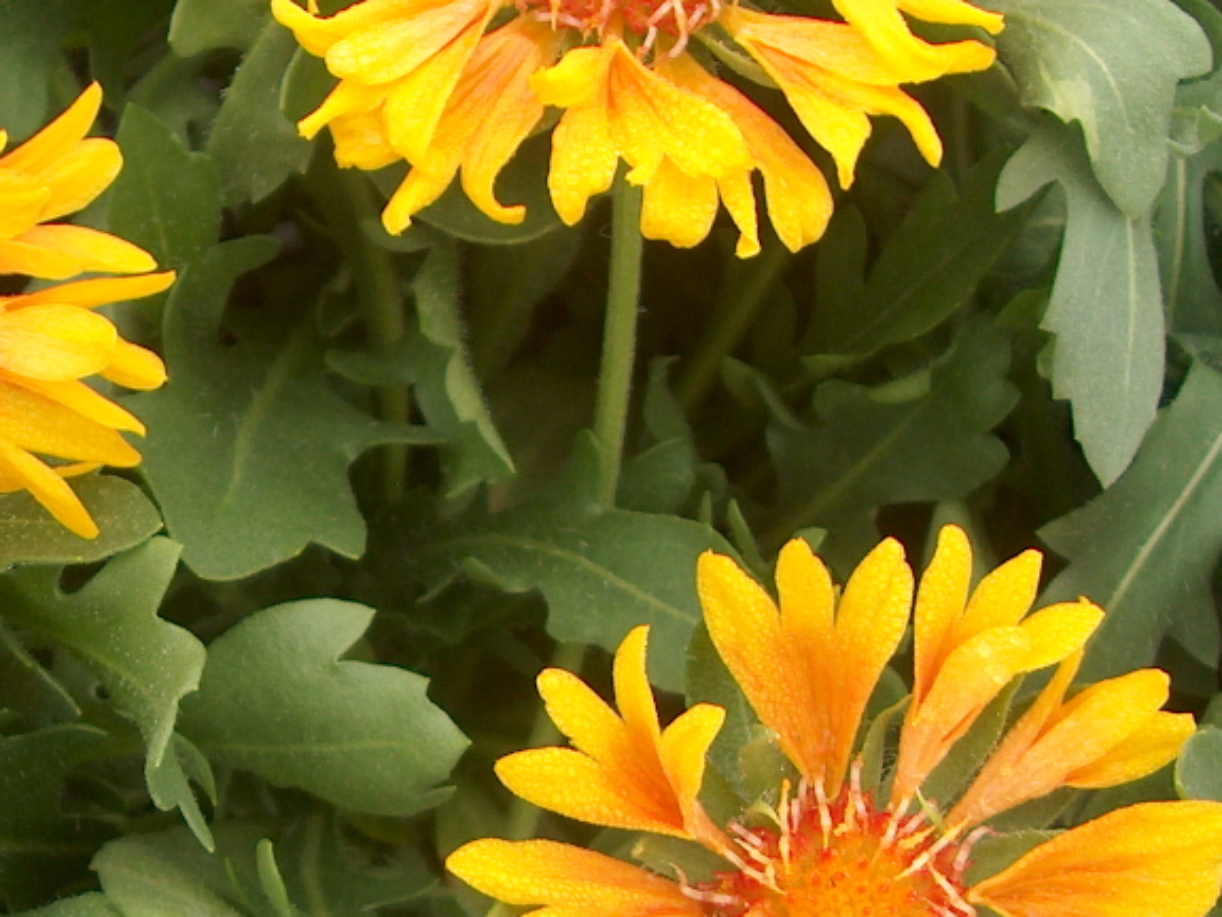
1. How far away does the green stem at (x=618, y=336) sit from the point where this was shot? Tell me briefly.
Close to 10.9 in.
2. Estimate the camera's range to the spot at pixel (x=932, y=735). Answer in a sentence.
I'd say 10.0 in.
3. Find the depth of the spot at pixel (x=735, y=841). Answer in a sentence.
That's 10.3 in.
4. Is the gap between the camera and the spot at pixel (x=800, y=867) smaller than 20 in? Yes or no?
Yes
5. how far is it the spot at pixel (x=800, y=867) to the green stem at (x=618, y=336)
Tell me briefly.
Estimated: 2.0 in.
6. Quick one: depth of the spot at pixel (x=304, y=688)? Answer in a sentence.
It's roughly 10.5 in from the lens.
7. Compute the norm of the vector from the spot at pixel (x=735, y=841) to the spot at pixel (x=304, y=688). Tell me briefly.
Looks like 1.6 in.
